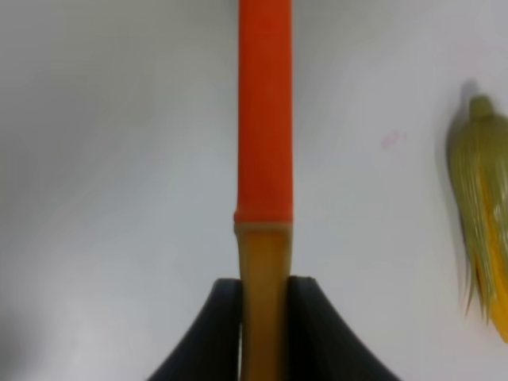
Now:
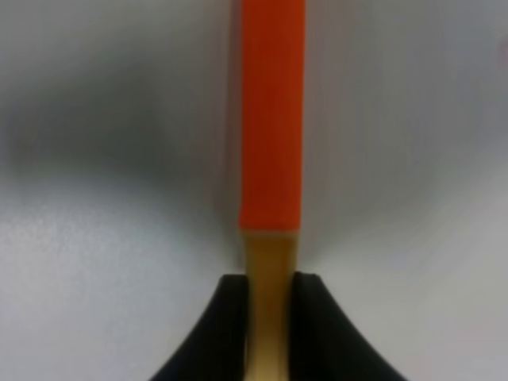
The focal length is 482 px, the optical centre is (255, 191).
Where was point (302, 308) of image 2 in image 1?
on the gripper
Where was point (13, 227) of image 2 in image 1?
[223, 252]
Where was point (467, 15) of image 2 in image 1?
[370, 163]
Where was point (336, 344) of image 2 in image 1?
on the gripper
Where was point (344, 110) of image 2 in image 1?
[332, 200]
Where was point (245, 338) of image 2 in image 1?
on the gripper
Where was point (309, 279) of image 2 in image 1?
on the gripper
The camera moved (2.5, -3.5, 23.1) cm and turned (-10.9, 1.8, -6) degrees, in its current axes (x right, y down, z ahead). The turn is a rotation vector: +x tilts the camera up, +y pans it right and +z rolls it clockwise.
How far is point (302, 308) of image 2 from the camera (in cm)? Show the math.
Same point in image 1: it moves with the camera, so can't triangulate
Depth ≈ 9.9 cm
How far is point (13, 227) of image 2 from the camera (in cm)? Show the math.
Same point in image 1: (223, 252)
Lens distortion: small
With the camera's turn undone = (223, 252) rotated by (10.9, -1.8, 6) degrees = (207, 156)
Parallax in x = 207 − 13 = 194 px
Pixels from centre = 207 − 255 = -48 px
Depth = (focal length × move right − pixels from centre × move ahead) / parallax = (482 × 2.5 − (-48) × 23.1) / 194 = (1205 − (-1108.8)) / 194 = 2313.8 / 194 = 11.9 cm
